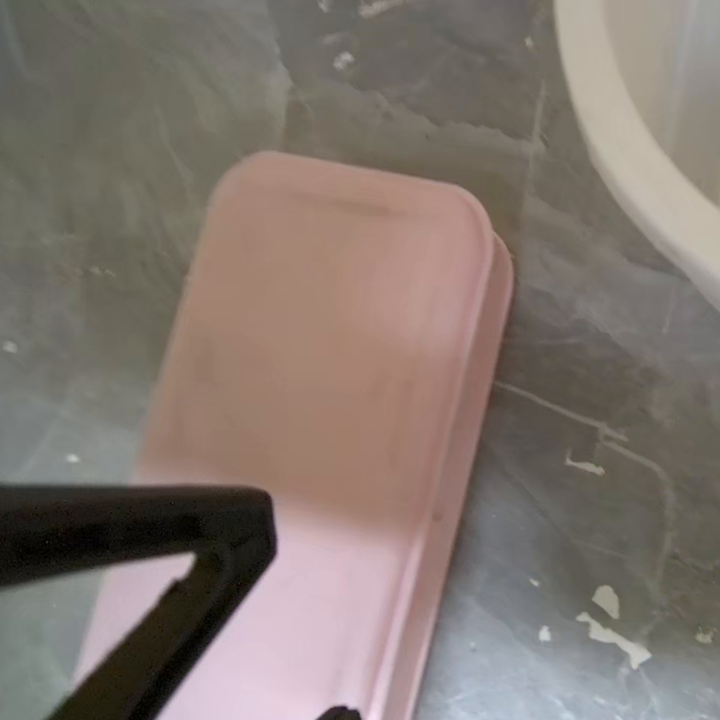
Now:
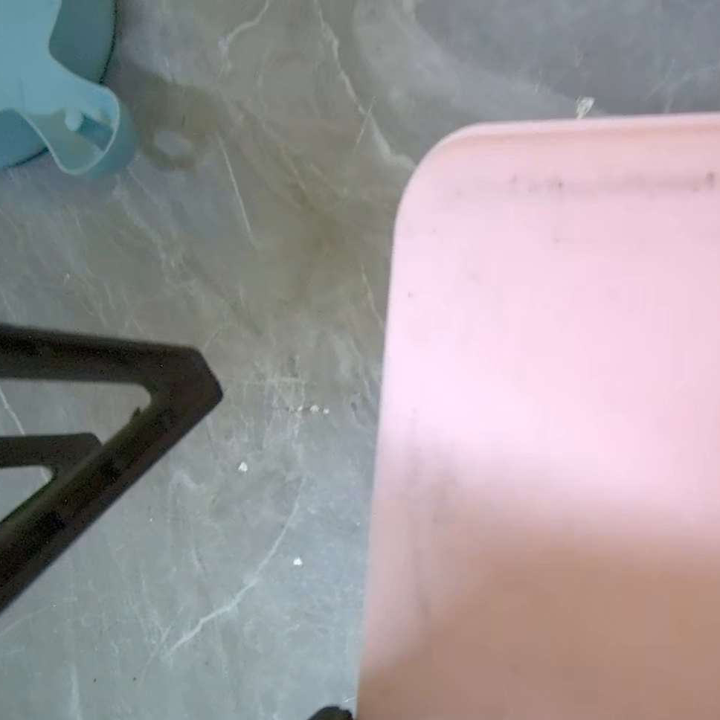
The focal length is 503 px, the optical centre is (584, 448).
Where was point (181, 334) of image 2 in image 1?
out of view
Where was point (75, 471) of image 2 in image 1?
moved
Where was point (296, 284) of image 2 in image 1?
[78, 123]
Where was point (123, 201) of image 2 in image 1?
out of view
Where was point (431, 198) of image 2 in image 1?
moved
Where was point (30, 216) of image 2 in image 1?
out of view
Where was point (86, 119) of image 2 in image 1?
out of view
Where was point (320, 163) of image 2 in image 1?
out of view
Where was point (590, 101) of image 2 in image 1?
out of view
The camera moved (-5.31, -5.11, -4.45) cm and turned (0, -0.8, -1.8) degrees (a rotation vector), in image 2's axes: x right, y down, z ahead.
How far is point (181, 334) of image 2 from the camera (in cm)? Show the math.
Match in image 1: out of view, so can't triangulate
Depth: about 25.1 cm
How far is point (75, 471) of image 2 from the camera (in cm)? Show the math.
Match in image 1: it moved, so can't triangulate
Depth: about 11.4 cm
